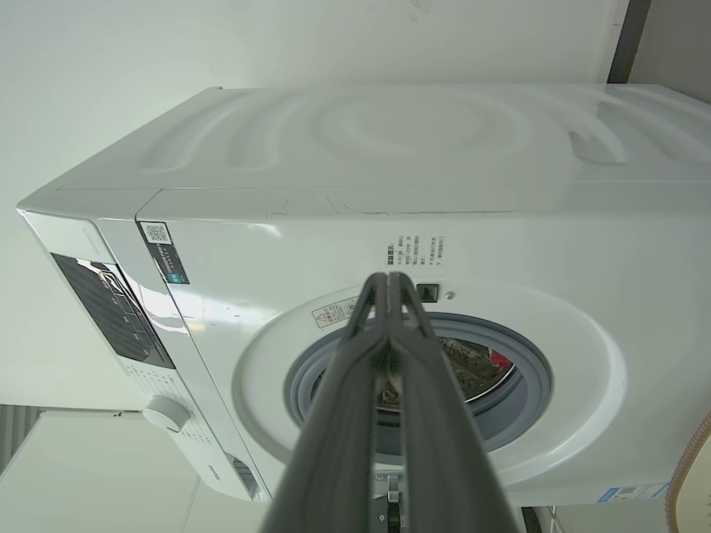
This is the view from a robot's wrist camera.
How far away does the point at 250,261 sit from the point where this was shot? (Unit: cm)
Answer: 32.4 cm
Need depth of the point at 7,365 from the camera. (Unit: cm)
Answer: 146.5 cm
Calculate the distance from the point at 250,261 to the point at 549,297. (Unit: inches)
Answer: 10.8 in
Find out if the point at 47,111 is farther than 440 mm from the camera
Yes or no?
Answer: yes
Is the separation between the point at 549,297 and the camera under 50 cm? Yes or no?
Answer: yes
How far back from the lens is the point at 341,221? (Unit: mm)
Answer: 293 mm
